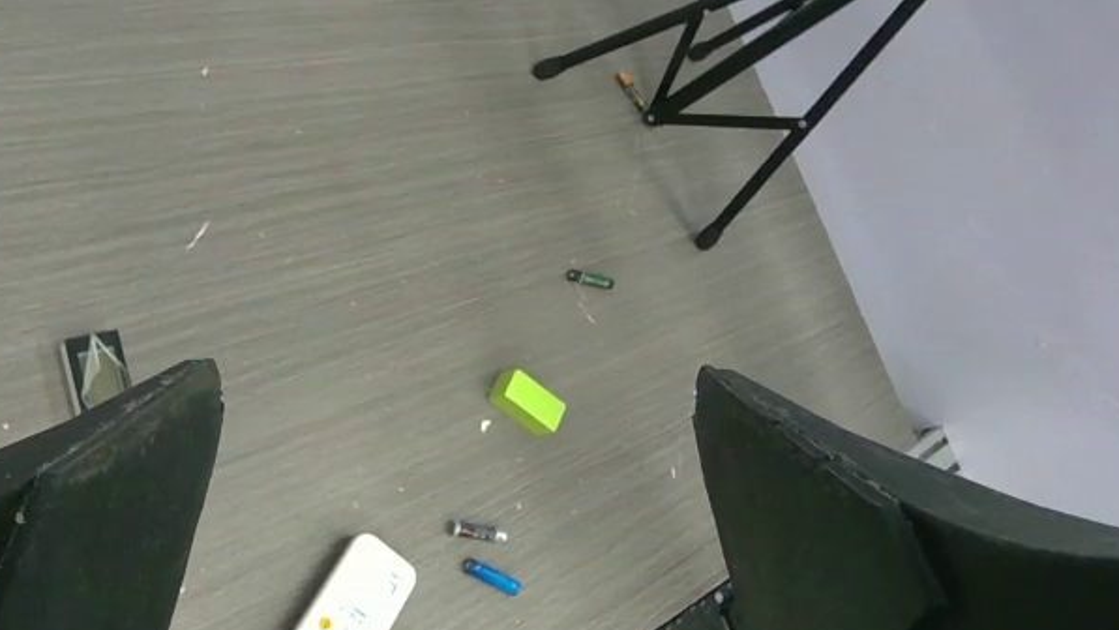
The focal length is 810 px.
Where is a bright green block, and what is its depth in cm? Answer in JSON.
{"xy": [520, 398], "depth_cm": 59.1}
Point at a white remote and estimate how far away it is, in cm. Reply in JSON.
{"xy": [343, 625], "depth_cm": 47.8}
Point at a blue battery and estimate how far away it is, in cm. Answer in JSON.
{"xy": [477, 569], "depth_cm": 55.2}
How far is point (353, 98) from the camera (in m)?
0.629
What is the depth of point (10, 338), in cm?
45.4
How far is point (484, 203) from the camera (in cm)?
66.4
